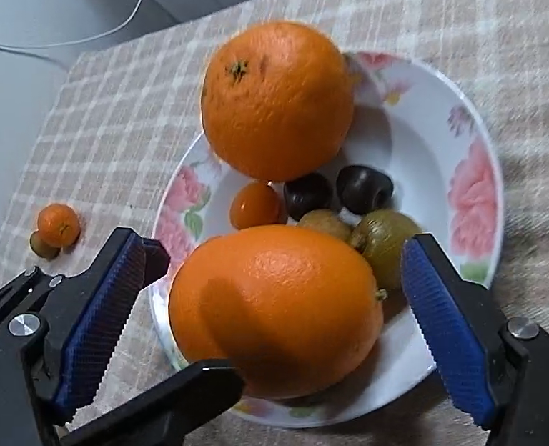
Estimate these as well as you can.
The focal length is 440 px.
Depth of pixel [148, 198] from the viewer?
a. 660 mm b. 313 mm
b.
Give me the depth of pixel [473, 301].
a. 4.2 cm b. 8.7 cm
b.
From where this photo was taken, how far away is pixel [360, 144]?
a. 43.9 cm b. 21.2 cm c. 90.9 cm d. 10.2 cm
b.
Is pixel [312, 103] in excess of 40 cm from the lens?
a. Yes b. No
b.
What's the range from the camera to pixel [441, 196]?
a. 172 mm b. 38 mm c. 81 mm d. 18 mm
a.
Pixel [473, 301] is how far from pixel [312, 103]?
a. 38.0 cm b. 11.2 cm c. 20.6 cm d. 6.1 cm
b.
